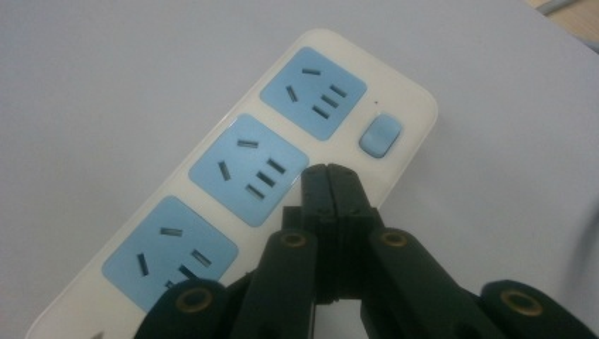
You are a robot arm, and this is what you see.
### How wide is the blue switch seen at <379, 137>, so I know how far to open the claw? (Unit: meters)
~0.011 meters

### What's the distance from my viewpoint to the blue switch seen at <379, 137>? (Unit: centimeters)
~11.5 centimeters

